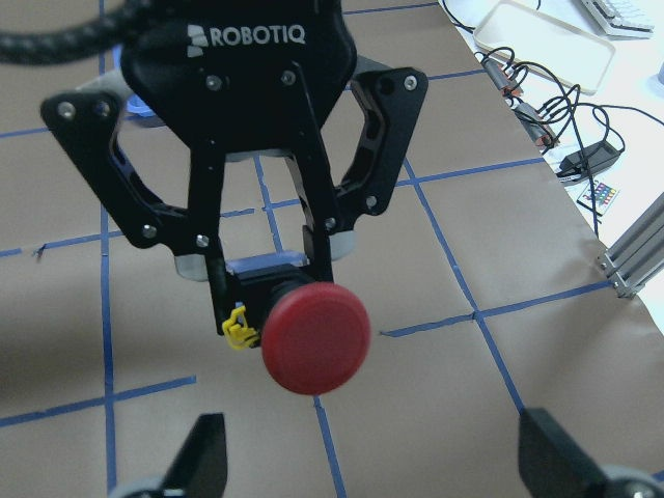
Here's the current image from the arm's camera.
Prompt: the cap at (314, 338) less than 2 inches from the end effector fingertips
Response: yes

